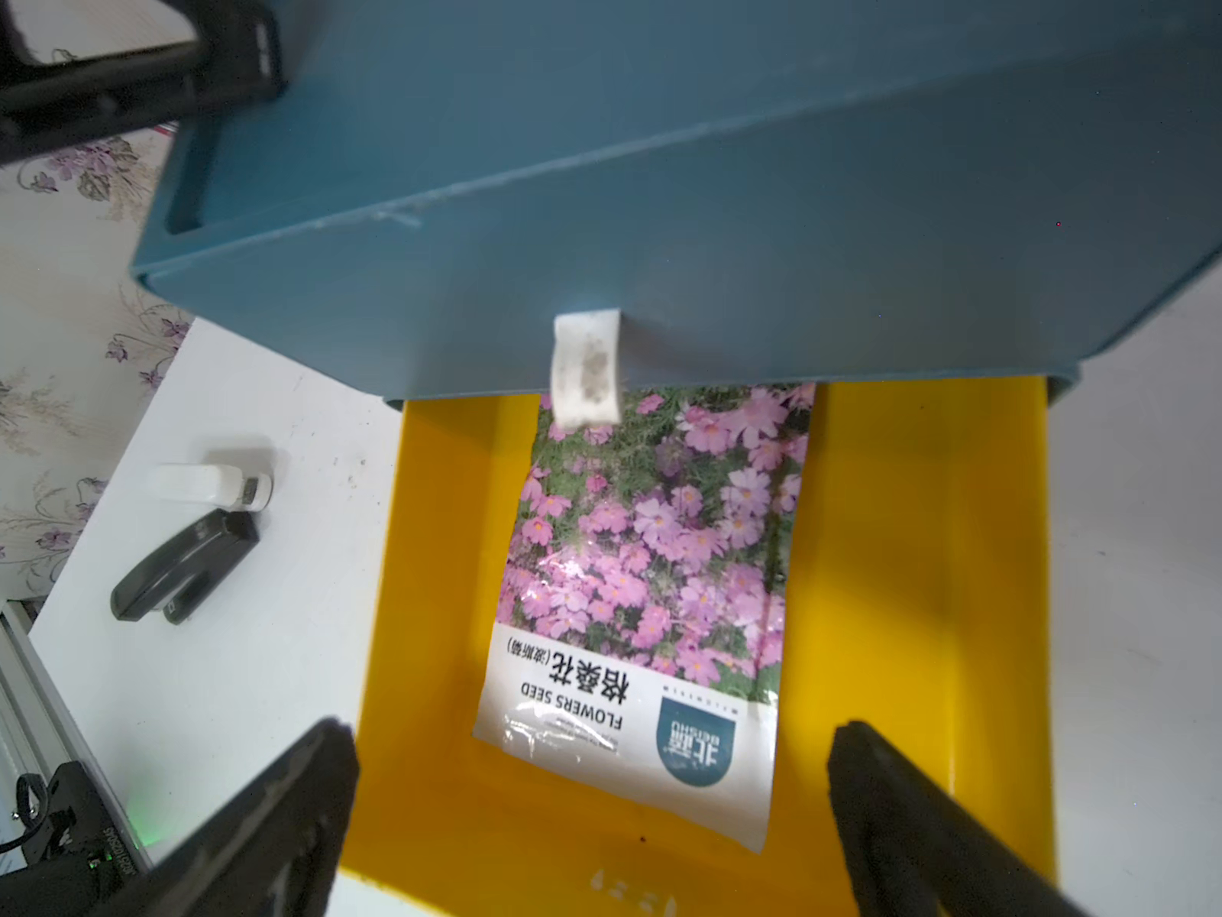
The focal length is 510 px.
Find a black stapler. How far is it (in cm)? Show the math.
Location: (196, 558)
Opposite edges: (162, 544), (209, 591)
Size in the image = √((209 − 162)² + (591 − 544)²) = 66 px
Actual size ≈ 4.7 cm
Depth = focal length × actual size ÷ size in the image = 510 × 4.7 ÷ 66 = 36.3 cm
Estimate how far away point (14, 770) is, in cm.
44.0
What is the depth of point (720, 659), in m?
0.173
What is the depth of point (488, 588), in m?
0.217
